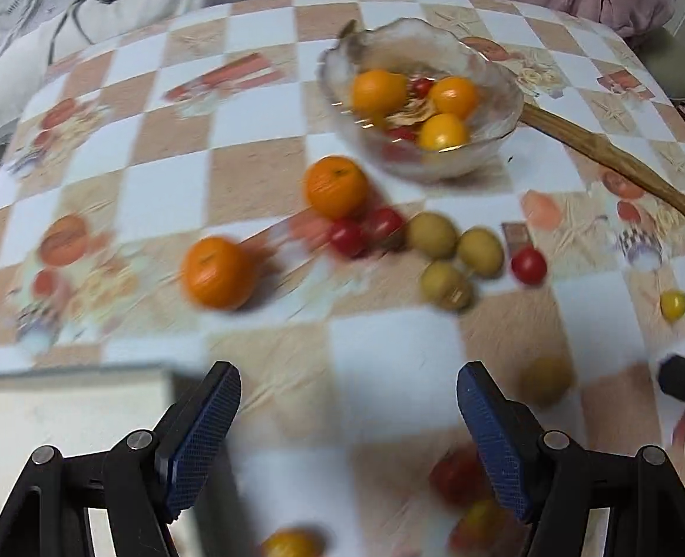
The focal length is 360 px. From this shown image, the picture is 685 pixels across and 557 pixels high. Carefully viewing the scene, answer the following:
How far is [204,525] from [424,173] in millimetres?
225

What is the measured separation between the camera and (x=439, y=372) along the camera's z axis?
17.4 centimetres

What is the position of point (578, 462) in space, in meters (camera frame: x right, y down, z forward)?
(0.053, 0.042, 0.061)

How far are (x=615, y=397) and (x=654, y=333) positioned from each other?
0.199 feet

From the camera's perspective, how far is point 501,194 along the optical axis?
8.50 inches

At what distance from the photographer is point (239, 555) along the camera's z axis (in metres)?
0.14

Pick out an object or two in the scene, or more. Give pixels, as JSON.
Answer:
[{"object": "glass bowl", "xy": [498, 128]}]

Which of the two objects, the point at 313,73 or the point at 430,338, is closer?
the point at 430,338

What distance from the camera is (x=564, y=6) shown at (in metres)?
0.38

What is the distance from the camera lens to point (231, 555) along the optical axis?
137mm

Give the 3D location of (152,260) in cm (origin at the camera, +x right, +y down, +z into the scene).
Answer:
(-11.5, -1.0, 19.7)

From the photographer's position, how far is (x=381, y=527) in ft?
0.47

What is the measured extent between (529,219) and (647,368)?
131 mm

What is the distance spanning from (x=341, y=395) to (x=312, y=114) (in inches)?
7.44

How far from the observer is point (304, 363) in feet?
0.58

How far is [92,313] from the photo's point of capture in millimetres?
184

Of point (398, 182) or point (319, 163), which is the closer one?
point (319, 163)
